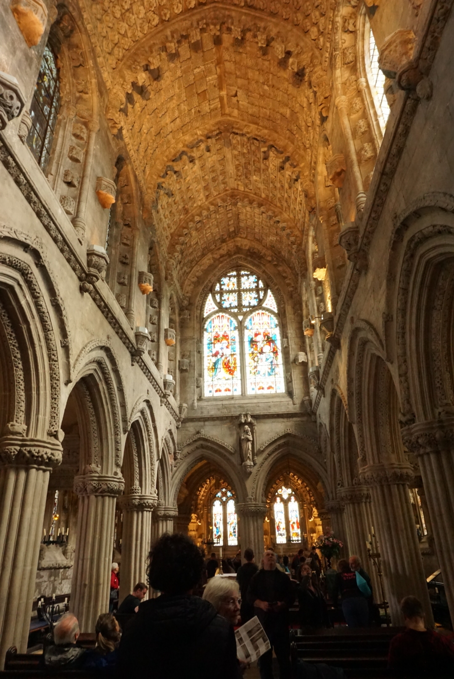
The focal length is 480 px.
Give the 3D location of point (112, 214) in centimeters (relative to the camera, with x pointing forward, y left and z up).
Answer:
(1295, 309, 338)

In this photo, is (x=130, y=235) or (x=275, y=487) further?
(x=275, y=487)

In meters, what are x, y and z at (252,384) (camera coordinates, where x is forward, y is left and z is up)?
(19.22, -1.04, -1.82)

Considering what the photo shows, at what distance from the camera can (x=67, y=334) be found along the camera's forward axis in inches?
314

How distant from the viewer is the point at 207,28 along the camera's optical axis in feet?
41.7

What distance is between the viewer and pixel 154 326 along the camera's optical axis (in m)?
15.9

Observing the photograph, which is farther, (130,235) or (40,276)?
(130,235)

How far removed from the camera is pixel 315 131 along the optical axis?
1329cm

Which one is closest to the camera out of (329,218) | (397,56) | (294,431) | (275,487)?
(397,56)

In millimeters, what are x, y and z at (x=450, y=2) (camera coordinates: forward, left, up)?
(4781, -2238, 3375)

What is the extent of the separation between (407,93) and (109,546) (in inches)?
372

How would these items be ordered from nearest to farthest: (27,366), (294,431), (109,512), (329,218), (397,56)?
(397,56), (27,366), (109,512), (329,218), (294,431)

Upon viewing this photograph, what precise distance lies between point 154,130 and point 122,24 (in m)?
2.99

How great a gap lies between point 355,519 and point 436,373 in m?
7.43

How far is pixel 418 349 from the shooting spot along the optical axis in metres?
6.78

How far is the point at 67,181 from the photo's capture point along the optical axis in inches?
374

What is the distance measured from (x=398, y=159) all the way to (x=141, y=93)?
8896 mm

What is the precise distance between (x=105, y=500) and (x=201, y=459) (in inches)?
328

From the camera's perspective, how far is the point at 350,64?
10445mm

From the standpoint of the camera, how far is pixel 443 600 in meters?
9.21

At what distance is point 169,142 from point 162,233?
3.25 meters

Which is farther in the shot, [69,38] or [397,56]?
[69,38]

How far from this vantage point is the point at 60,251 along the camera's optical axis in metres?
8.10
